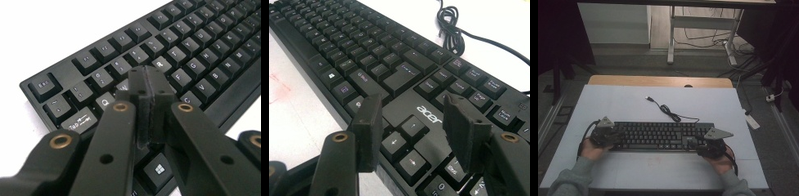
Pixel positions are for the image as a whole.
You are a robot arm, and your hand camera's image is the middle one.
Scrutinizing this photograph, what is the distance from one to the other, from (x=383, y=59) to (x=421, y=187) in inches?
4.68

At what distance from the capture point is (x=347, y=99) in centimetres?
15.2

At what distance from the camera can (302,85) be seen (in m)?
0.188

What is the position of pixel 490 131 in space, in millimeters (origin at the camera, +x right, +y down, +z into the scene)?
(36, 13, 70)

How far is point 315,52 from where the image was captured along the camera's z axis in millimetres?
194

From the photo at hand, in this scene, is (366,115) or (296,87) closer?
(366,115)

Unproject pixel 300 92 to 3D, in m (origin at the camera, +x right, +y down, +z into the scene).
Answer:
(-0.103, -0.006, 0.183)

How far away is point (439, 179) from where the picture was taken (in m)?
0.110

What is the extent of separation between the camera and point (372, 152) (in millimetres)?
75

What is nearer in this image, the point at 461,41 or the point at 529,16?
the point at 461,41

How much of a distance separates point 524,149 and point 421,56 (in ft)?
0.440

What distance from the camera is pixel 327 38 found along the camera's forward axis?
0.707 ft

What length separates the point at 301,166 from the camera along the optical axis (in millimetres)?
63

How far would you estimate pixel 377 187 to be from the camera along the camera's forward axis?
0.407 feet

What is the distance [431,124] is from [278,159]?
12.3 cm

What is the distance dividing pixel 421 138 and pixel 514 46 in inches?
7.46

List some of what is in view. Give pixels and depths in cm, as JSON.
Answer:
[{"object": "arrow keys", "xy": [395, 141], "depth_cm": 12.6}, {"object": "keyboard", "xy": [359, 45], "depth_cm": 20.0}]

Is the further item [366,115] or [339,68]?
[339,68]
